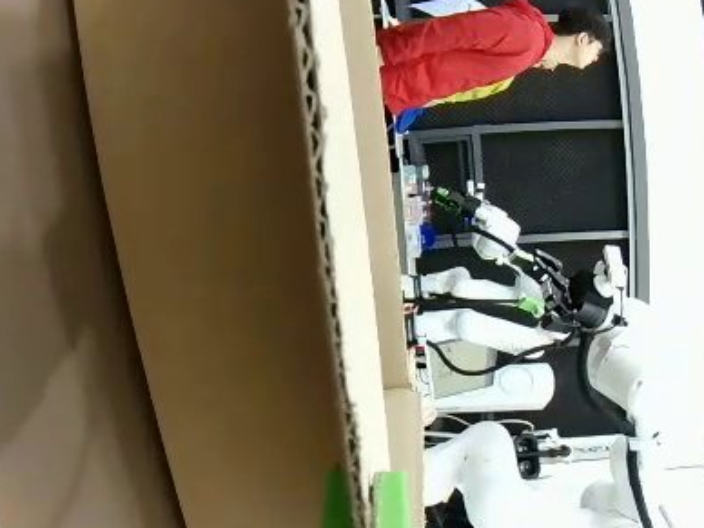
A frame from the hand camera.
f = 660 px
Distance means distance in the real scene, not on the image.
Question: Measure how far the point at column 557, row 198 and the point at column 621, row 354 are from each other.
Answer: 14.0ft

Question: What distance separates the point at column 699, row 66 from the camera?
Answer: 14.8ft

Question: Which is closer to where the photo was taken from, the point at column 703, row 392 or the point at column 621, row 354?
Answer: the point at column 621, row 354

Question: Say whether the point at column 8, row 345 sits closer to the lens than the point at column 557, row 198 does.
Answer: yes

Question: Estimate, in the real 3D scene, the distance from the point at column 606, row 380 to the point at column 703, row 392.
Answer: 15.3ft

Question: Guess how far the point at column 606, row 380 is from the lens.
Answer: 3.5ft

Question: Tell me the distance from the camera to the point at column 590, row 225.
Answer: 16.7ft

